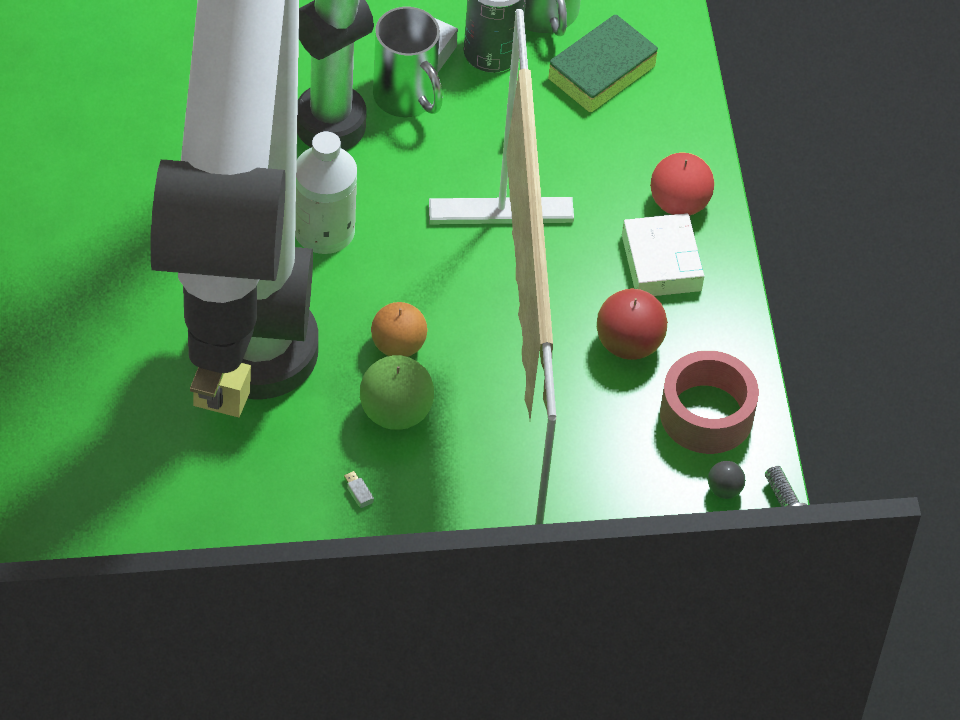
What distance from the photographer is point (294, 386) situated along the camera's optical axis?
3.596 metres

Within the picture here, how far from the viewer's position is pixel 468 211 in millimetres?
3740

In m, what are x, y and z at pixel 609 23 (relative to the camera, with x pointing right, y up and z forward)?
(0.149, 0.387, 3.883)

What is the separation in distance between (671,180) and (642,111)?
0.160 metres

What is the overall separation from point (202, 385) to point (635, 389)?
2.295 feet

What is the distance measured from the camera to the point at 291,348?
359.2cm

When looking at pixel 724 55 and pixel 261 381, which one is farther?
pixel 724 55

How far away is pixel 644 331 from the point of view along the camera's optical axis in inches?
141.68

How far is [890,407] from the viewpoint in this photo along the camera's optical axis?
14.405ft

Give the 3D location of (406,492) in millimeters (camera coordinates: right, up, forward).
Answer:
(-77, -139, 3536)

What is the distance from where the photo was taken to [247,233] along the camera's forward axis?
2900 millimetres

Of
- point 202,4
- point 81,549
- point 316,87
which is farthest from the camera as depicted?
point 316,87

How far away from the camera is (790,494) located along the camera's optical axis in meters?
3.530

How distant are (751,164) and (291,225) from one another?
131.5cm

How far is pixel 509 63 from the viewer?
3864 millimetres

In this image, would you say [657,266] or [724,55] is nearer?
[657,266]

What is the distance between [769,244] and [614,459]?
1.026m
